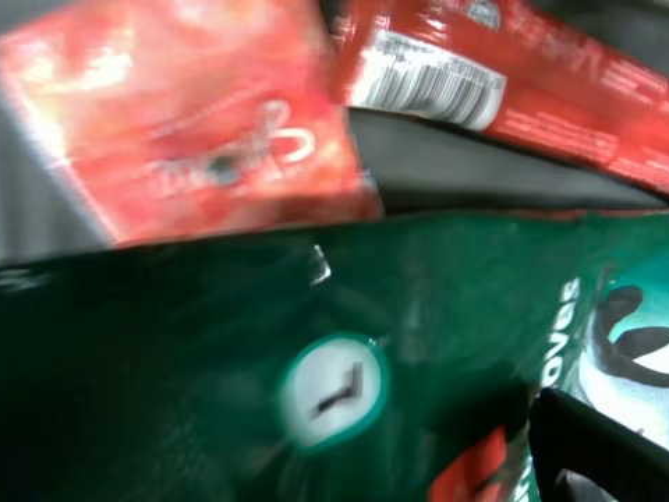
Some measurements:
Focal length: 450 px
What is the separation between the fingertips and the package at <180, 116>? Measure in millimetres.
63mm
